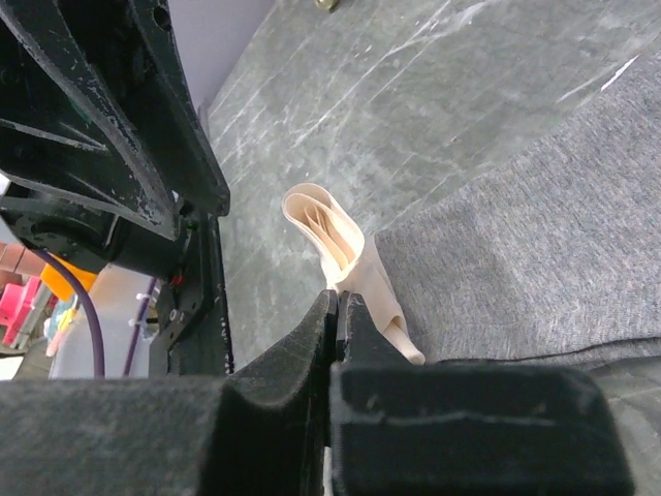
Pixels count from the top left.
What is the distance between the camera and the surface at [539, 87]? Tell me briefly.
Somewhere near 18.9 cm.
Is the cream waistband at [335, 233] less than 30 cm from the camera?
Yes.
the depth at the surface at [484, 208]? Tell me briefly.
The surface at [484, 208] sits about 17.5 cm away.
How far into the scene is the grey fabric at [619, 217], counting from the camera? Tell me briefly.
It's about 13.4 cm away.
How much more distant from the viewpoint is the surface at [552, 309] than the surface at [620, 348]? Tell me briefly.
2.3 cm.
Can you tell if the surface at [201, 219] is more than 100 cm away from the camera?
No.
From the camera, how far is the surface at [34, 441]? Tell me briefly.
3.2 cm, roughly.
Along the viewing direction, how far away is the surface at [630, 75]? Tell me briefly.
Depth: 14.9 cm.
